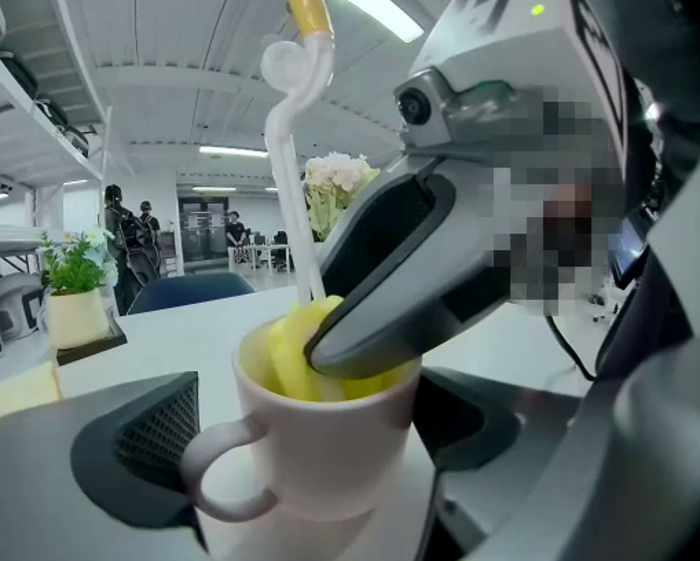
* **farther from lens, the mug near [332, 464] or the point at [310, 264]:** The point at [310, 264].
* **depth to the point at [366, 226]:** 123 mm.
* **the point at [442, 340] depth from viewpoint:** 81 mm.
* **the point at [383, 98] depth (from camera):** 2411 mm.
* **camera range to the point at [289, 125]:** 74 mm.
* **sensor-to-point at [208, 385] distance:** 163 mm.
